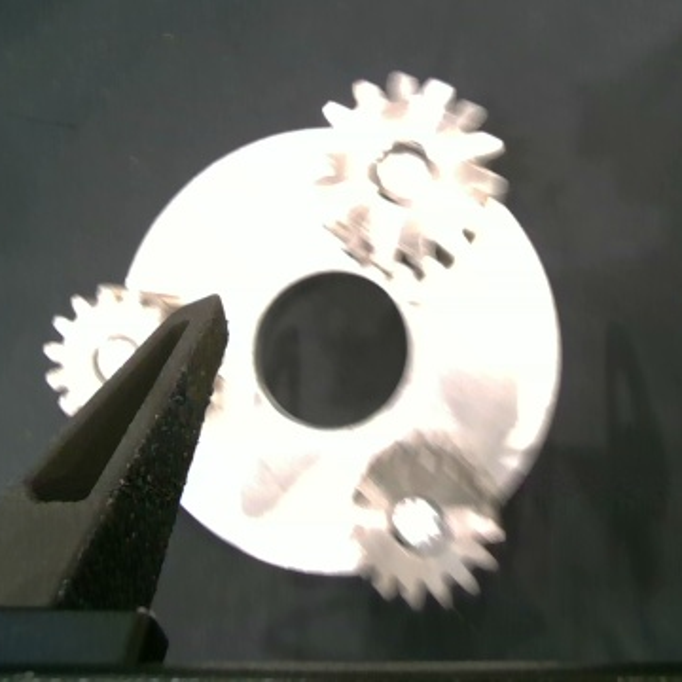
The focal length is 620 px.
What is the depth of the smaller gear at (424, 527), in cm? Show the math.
Real span ≈ 4.4 cm
Opposite edges: (400, 444), (447, 606)
Apparent span = √((447 - 400)² + (606 - 444)²) = 169 px
Distance = focal length · real span / apparent span = 620 · 4.4 / 169 = 16.1 cm
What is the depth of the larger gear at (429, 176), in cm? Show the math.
Real span ≈ 4.5 cm
Opposite edges: (330, 174), (501, 178)
Apparent span = √((501 - 330)² + (178 - 174)²) = 171 px
Distance = focal length · real span / apparent span = 620 · 4.5 / 171 = 16.3 cm
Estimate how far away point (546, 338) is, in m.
0.186
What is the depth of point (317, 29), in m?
0.197
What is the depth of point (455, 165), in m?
0.156
